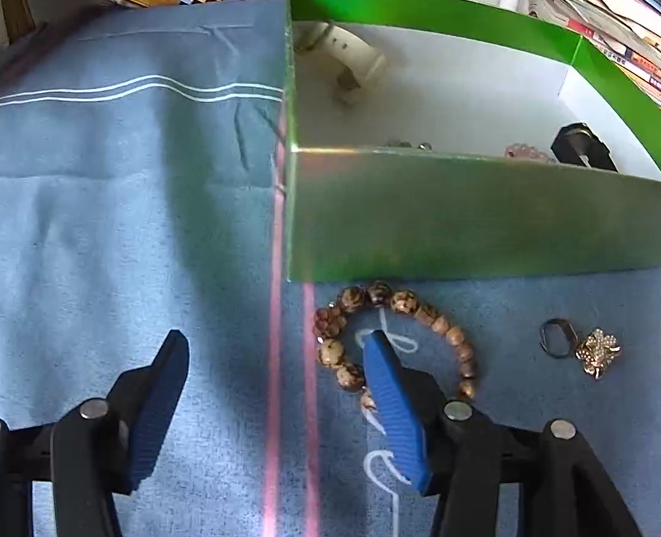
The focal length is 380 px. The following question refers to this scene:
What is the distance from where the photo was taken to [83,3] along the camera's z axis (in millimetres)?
320

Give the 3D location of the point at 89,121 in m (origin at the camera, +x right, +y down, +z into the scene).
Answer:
(-0.167, -0.103, 0.212)

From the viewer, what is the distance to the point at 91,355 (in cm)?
13.1

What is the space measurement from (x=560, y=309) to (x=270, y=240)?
0.151m

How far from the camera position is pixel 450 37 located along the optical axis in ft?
0.819

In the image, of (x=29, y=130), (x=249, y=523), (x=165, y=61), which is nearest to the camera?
(x=249, y=523)

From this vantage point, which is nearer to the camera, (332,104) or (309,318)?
(309,318)

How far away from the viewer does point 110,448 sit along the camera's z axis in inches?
2.47

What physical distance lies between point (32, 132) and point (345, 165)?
0.255 meters

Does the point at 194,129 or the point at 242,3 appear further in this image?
the point at 242,3

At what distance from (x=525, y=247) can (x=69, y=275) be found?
210mm

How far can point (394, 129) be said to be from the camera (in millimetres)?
226

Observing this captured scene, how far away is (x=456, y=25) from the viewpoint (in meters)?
0.241

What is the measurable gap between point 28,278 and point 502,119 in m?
0.324

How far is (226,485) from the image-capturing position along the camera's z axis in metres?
0.113

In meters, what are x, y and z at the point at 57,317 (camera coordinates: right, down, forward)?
(-0.121, 0.025, 0.137)

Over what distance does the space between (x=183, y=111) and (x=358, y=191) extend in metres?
0.166

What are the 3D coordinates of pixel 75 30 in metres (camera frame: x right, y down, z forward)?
(-0.297, -0.287, 0.309)

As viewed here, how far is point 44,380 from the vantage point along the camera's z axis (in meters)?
0.120

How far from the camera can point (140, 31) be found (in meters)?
0.297

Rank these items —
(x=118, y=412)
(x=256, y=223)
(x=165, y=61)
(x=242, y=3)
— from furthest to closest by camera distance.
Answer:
(x=242, y=3), (x=165, y=61), (x=256, y=223), (x=118, y=412)

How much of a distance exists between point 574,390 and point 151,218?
8.71 inches

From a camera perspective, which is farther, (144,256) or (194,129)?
(194,129)
